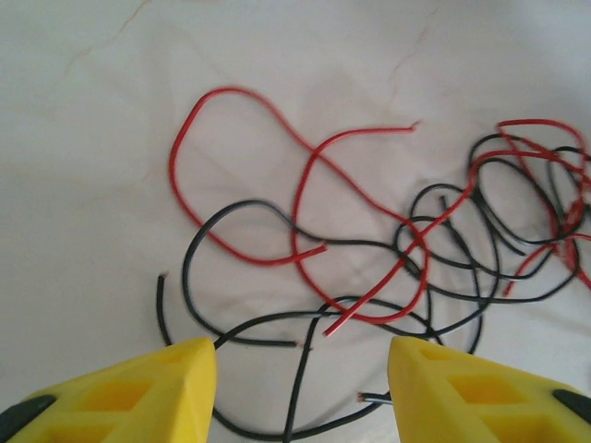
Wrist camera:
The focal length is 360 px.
By my estimate, the spot at pixel (454, 96) is 25.8 cm from the camera.
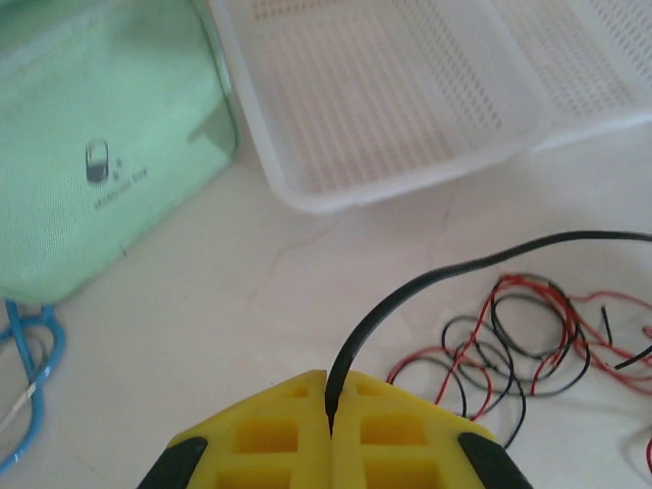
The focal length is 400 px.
By my estimate, the spot at pixel (408, 322) is 39.7 cm from the camera.
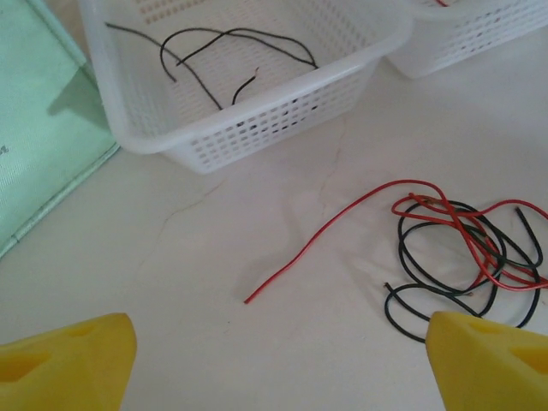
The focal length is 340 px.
By my estimate, the spot at pixel (112, 14) is 40.1 cm from the camera.
